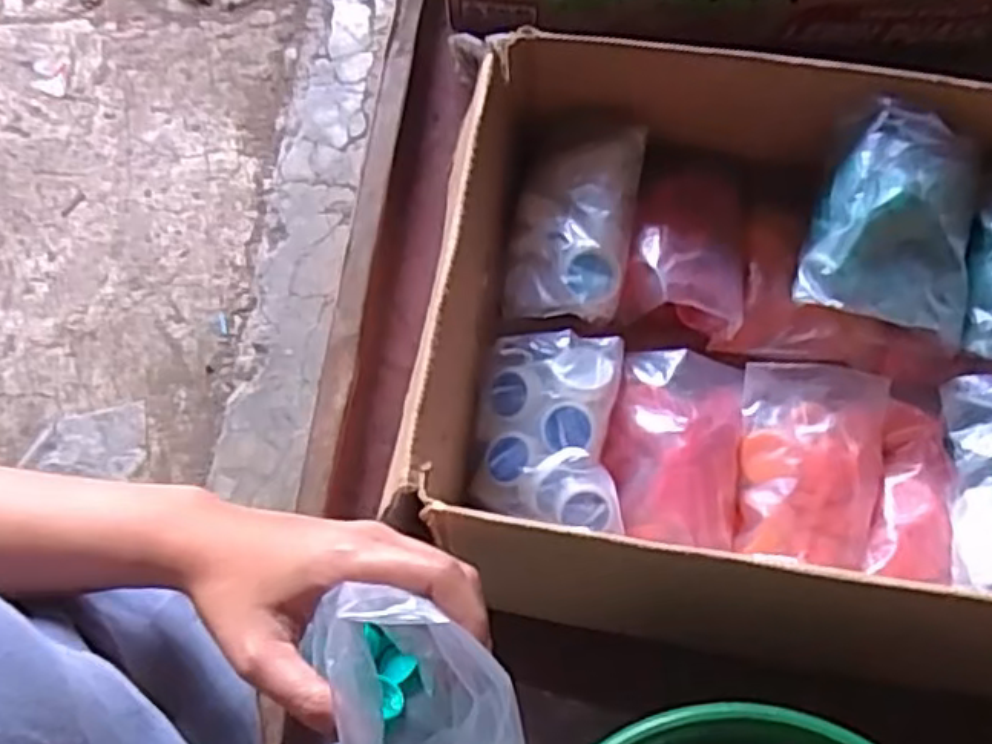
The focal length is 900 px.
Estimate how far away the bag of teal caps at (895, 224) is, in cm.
46.9
